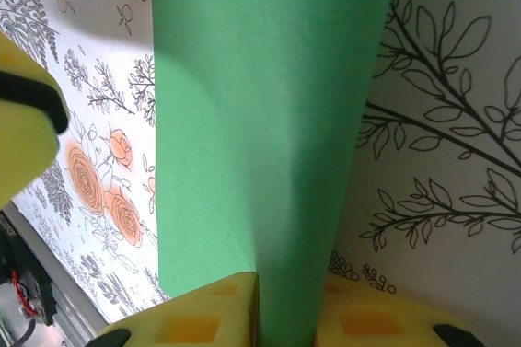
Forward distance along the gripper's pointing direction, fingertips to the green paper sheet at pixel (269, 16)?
Around 0.9 centimetres

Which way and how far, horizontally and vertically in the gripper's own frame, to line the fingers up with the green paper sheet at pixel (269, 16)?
Left 0.2 centimetres, up 6.5 centimetres

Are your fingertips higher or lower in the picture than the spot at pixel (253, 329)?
Higher

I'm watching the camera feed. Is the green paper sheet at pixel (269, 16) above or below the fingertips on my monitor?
Above

